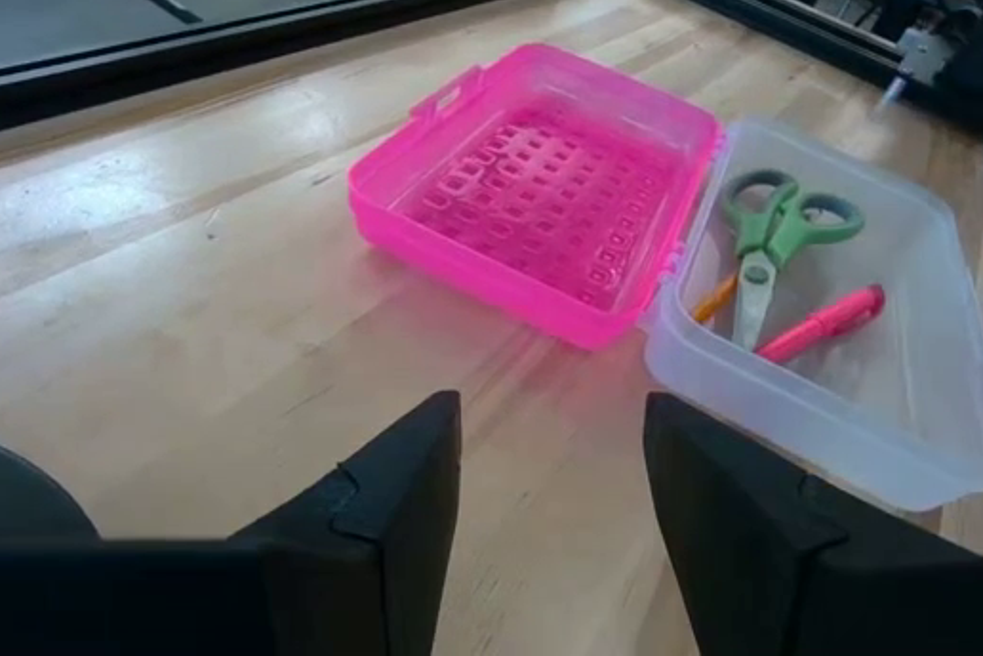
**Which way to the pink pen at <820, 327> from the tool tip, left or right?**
right

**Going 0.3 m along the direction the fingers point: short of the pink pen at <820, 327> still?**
no

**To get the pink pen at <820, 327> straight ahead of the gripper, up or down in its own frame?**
down

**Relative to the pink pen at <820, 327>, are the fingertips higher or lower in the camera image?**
lower

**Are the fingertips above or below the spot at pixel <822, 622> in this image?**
above

